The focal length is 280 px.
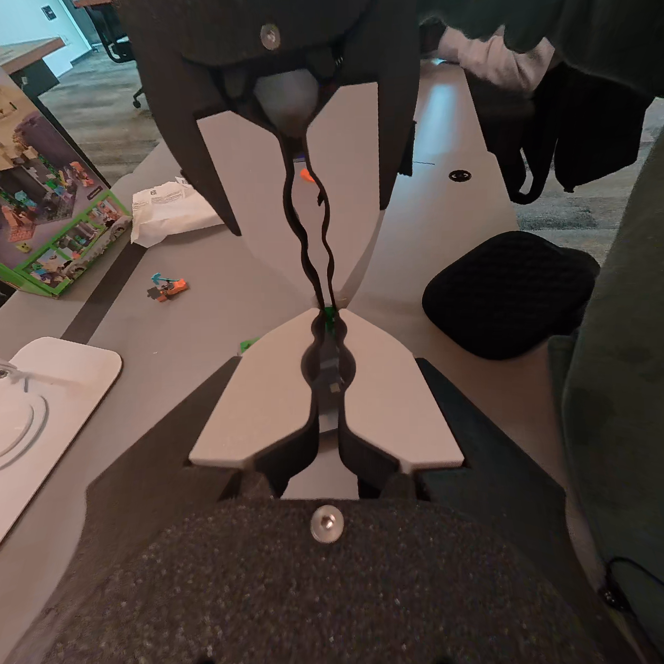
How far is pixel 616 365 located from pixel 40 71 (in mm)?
2423

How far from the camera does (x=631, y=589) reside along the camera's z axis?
0.163 metres

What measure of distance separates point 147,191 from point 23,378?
15.18 inches

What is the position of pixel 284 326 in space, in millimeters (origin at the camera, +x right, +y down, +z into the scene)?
(-19, -2, 111)

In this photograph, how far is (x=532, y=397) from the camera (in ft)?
0.870

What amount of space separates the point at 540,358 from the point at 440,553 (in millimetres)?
308

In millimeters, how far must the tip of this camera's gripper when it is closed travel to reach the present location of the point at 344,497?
181

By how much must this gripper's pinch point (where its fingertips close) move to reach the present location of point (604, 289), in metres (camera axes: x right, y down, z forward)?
(0.203, -0.022, 0.062)

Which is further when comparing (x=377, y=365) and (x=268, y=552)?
(x=377, y=365)

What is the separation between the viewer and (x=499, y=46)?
660 millimetres

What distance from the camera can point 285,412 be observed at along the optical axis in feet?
0.244

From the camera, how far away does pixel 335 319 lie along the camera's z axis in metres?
0.126

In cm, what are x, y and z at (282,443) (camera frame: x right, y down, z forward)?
(-1.2, 2.7, 6.7)

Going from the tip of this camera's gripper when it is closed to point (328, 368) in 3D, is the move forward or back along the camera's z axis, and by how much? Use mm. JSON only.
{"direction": "forward", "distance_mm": 161}

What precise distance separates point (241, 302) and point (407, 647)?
1.218 ft

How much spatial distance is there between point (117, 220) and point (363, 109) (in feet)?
1.813

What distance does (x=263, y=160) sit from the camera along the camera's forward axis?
104mm

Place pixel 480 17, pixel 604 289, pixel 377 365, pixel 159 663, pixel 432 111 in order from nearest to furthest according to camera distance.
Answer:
pixel 159 663
pixel 377 365
pixel 480 17
pixel 604 289
pixel 432 111

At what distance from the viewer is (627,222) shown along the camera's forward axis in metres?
0.212

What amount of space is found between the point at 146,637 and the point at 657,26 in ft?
1.170

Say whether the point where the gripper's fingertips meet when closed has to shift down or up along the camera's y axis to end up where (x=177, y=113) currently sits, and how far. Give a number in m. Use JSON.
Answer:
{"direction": "up", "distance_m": 0.067}

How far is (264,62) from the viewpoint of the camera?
91 millimetres

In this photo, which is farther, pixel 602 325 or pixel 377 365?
pixel 602 325

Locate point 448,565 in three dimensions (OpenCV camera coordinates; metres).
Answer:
(0.018, 0.037, 0.044)

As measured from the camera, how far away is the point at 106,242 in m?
0.469

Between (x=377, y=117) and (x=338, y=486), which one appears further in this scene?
(x=338, y=486)

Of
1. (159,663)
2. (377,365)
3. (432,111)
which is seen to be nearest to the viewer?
(159,663)
